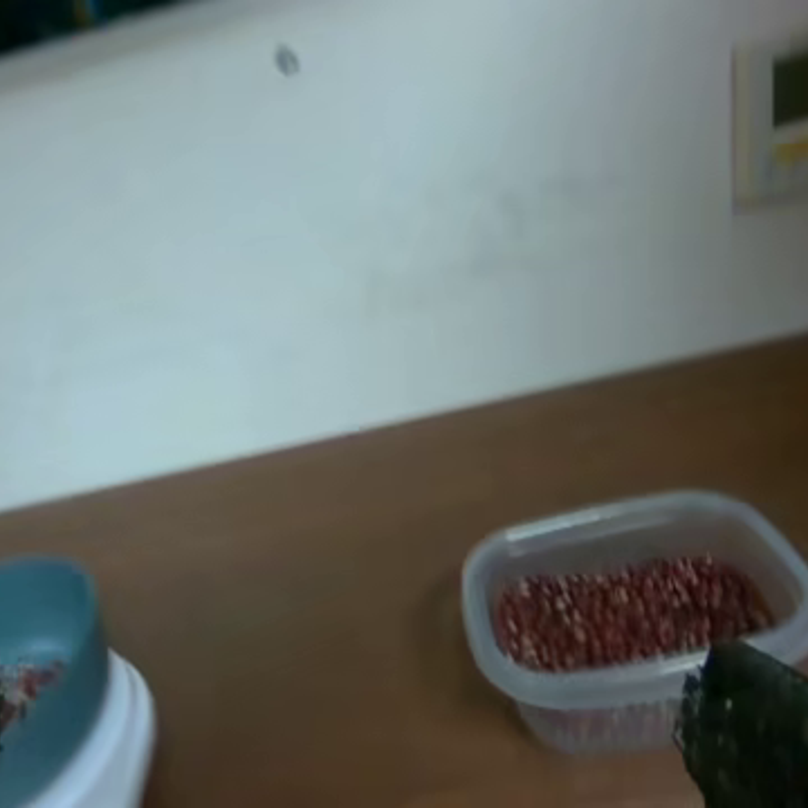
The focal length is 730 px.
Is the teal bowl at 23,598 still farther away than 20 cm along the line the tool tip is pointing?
yes
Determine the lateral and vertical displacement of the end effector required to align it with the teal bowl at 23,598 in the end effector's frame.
left: 21.2 cm, down: 23.3 cm
